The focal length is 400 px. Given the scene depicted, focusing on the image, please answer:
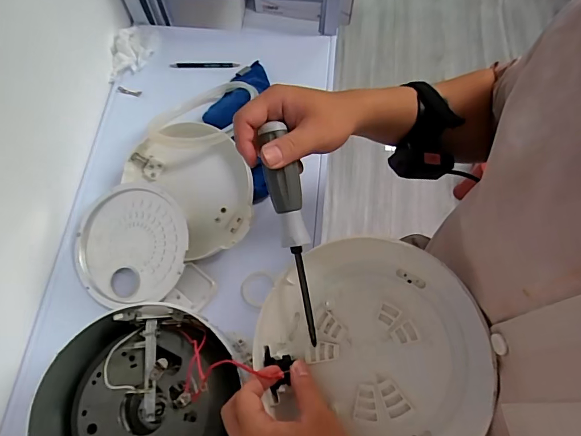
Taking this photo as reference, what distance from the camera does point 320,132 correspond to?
35.7cm

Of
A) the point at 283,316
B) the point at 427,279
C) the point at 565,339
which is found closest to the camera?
the point at 565,339

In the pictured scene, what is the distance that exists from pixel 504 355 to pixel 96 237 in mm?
563

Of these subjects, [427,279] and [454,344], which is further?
[427,279]

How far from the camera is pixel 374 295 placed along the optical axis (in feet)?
1.222

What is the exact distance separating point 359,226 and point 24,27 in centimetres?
137.1

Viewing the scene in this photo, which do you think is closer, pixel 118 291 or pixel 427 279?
pixel 427 279

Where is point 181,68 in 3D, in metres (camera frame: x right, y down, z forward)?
(-0.211, -0.289, 0.772)

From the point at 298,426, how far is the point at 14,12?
0.770m

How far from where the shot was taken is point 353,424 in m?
0.353

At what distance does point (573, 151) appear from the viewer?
251 millimetres

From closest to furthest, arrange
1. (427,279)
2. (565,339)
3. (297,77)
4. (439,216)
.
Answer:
1. (565,339)
2. (427,279)
3. (297,77)
4. (439,216)

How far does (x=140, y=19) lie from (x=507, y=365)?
34.50 inches

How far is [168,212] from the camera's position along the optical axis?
1.946ft

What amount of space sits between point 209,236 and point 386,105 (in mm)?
313

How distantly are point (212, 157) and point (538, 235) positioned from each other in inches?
18.80

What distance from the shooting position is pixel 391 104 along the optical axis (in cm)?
41.2

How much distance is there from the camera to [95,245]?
614mm

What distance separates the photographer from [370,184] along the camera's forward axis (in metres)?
1.737

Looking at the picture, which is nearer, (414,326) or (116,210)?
(414,326)

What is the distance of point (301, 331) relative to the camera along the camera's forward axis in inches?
15.68

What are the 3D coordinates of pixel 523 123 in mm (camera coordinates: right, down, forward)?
(167, -68, 287)

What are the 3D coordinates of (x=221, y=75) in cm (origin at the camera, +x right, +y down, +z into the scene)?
(-13.4, -27.7, 77.4)
